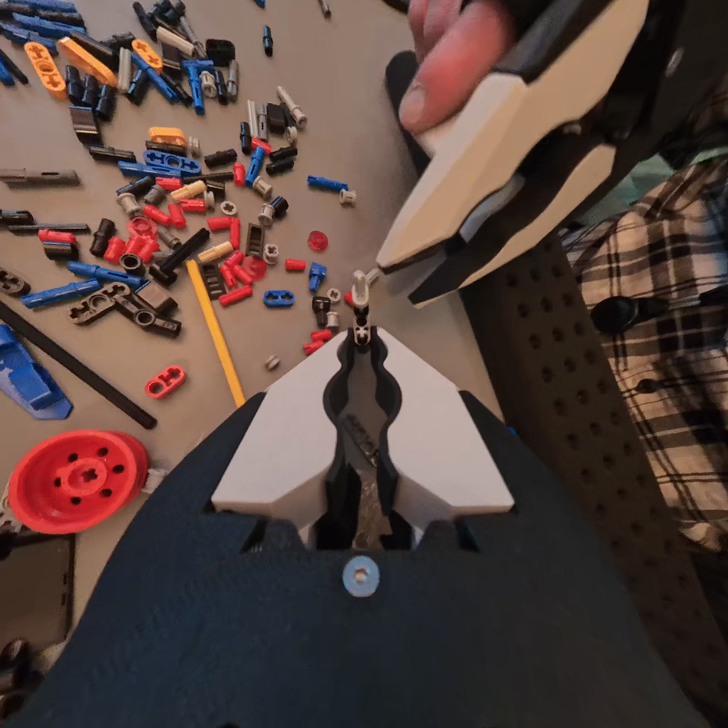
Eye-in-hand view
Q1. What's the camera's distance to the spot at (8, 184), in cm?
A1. 12.1 cm.

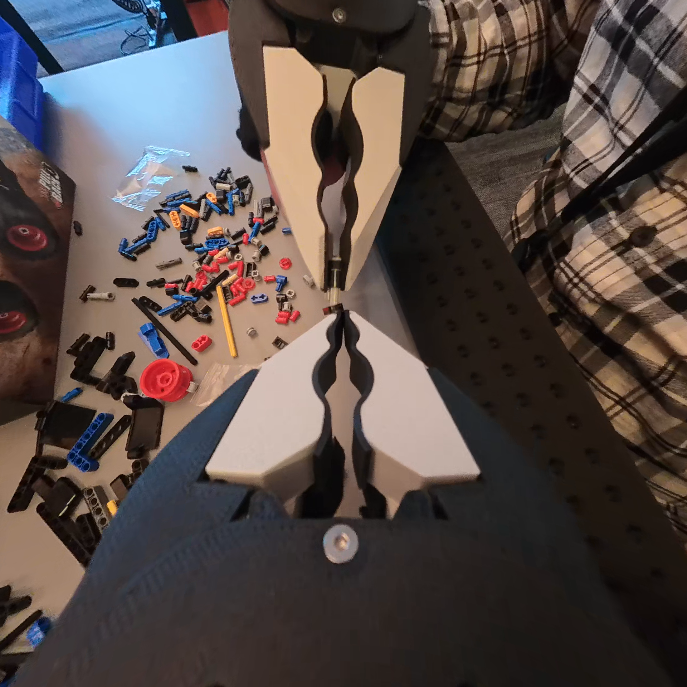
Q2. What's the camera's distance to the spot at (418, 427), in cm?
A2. 7.5 cm.

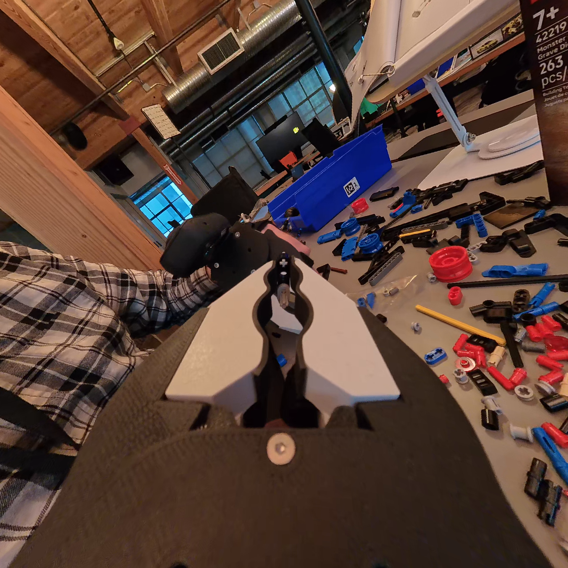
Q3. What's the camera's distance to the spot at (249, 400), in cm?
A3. 7.2 cm.

